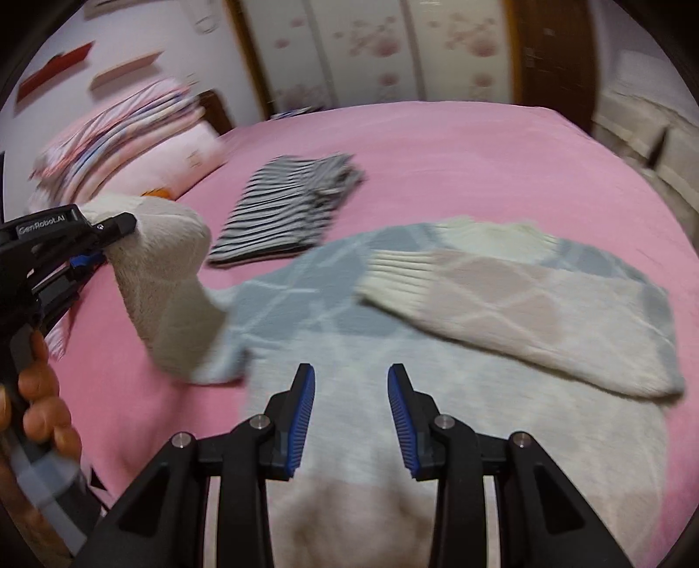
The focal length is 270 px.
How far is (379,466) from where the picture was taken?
0.563ft

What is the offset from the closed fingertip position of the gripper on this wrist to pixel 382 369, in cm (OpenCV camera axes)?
(2.5, 2.2, 9.4)

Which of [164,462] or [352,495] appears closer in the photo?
[164,462]

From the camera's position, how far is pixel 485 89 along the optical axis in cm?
129.2

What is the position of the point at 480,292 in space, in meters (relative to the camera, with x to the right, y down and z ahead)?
(0.131, -0.008, 0.250)

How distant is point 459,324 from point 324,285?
14.9cm

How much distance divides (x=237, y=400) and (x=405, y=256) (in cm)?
23.6

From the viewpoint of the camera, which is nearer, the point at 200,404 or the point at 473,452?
the point at 473,452

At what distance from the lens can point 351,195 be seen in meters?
0.460

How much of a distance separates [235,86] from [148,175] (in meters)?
1.658

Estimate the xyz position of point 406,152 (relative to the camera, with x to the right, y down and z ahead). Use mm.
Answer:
(133, -351, 556)

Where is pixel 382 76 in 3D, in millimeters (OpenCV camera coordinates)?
(239, -1677, 1473)

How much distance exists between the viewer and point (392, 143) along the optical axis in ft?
2.046

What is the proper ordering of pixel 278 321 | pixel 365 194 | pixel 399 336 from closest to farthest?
pixel 399 336, pixel 278 321, pixel 365 194

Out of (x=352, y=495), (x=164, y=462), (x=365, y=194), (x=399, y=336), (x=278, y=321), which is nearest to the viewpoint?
(x=164, y=462)

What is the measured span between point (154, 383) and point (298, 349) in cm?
21.2

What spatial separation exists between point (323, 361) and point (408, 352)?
77mm

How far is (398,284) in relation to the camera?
0.274 metres

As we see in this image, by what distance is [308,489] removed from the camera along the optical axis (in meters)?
0.168

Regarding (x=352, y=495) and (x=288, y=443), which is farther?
(x=352, y=495)

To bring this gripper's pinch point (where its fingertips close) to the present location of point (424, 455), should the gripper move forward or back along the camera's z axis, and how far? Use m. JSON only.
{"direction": "back", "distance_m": 0.065}

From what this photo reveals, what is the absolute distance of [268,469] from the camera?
6.2cm

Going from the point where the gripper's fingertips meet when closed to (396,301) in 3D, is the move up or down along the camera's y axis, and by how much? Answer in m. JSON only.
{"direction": "up", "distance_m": 0.036}

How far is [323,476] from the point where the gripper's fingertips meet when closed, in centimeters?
11.1

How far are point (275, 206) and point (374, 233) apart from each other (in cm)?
20.3

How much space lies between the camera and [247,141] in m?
1.162

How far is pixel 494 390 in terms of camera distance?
18.6 cm
